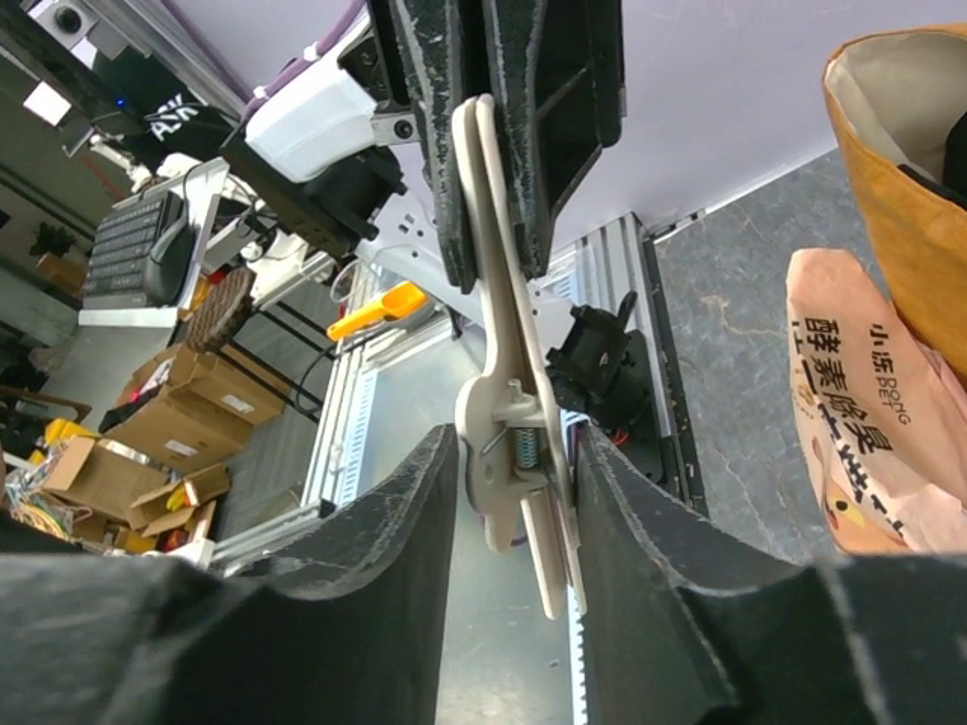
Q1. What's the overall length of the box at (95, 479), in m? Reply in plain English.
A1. around 0.38 m

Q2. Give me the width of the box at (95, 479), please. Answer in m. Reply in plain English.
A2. About 0.26 m, judging by the image.

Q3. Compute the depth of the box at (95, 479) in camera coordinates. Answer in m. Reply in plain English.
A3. 2.93 m from the camera.

